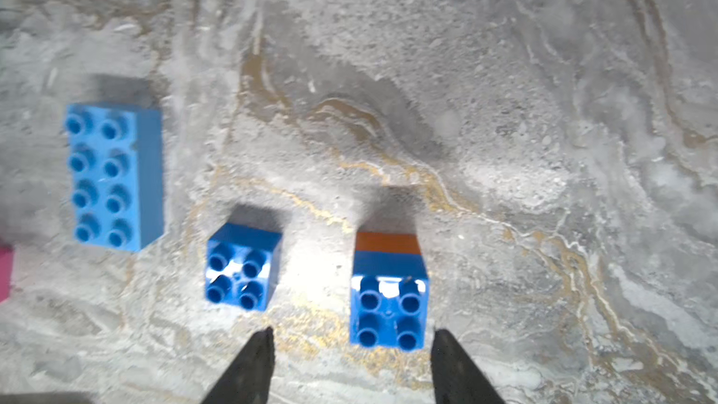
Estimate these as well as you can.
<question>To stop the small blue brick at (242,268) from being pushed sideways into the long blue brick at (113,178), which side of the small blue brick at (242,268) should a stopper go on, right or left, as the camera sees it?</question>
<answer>left</answer>
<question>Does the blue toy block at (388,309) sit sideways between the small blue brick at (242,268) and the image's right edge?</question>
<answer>yes</answer>
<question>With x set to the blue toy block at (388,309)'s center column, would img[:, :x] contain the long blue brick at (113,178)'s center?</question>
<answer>yes</answer>
